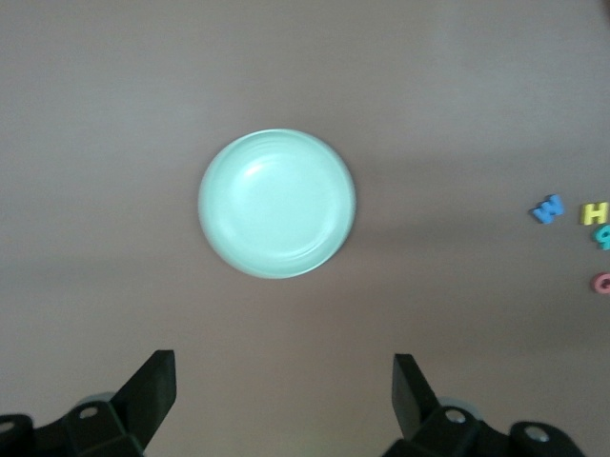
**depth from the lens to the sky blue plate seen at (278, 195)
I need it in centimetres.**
50.6 cm

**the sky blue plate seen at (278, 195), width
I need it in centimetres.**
20.5 cm

